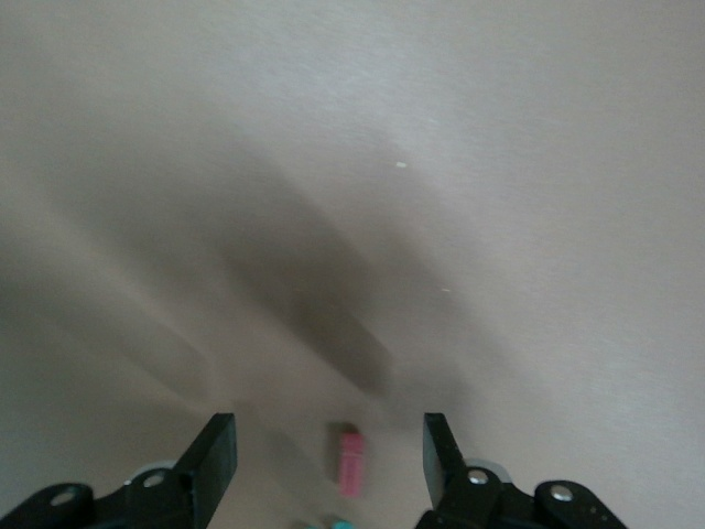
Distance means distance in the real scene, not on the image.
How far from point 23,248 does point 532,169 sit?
0.186 metres

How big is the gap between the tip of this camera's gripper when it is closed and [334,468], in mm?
26

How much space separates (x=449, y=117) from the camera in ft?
0.480

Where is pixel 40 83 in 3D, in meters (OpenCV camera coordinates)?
(-0.105, -0.062, 0.141)

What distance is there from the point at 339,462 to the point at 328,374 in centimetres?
4.1

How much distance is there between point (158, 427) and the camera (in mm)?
172

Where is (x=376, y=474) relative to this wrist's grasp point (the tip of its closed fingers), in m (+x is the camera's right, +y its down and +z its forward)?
(0.019, 0.025, 0.016)

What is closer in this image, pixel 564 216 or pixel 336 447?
pixel 564 216

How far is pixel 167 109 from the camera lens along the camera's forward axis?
144 mm

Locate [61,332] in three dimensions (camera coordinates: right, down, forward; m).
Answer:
(-0.113, 0.024, 0.162)

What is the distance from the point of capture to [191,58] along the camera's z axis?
140 millimetres

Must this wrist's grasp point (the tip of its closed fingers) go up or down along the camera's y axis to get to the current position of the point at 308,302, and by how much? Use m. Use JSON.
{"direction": "up", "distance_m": 0.050}

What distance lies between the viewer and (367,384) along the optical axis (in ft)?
0.557

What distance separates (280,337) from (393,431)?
0.061 meters

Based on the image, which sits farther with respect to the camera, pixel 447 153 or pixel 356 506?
pixel 356 506

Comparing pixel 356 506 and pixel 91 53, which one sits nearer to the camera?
pixel 91 53

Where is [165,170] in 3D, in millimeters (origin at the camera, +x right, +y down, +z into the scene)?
(-66, -35, 149)

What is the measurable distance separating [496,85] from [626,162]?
0.181 feet

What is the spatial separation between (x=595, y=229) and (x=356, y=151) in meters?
0.093

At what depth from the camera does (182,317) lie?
0.530 feet

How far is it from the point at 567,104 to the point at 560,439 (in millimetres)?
133

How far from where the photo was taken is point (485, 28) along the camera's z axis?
5.51 inches

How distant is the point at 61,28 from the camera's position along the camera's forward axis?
0.450 ft

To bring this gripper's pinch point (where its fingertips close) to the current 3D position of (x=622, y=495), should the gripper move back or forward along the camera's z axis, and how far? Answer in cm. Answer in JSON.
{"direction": "forward", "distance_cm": 2.2}

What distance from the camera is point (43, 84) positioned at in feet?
0.463
